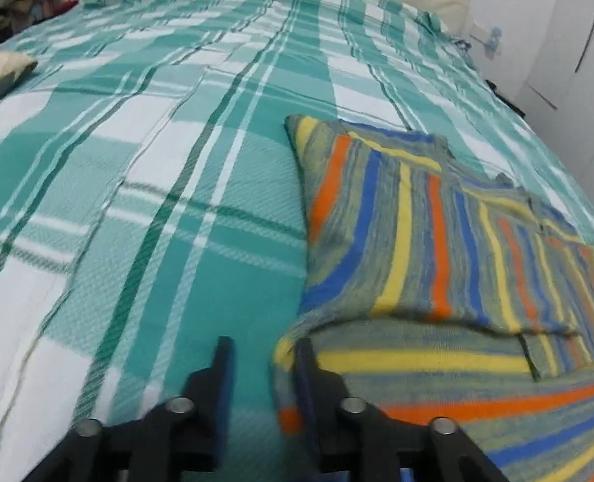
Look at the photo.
[request] what depth is the green plaid bedspread @ 116,220 at
Tell me briefly.
[reply] About 11.7 cm.
[request] Need depth of the spot at 307,345 from the camera. Answer in a sentence.
[reply] The depth is 10.2 cm.
[request] Which has the lower depth value, the spot at 196,160 or the spot at 435,49? Tell me briefly.
[reply] Going with the spot at 196,160.
[request] Tell me the distance between the camera and the spot at 40,183. Tell me briefly.
[reply] Approximately 11.8 cm.
[request] The spot at 403,49 or the spot at 411,329, farther from camera? Answer in a sentence.
[reply] It's the spot at 403,49.
[request] Give me the direct distance from the green plaid bedspread @ 116,220 to the striped shirt @ 449,290. Answer in a sentence.
[reply] They're about 16.1 cm apart.
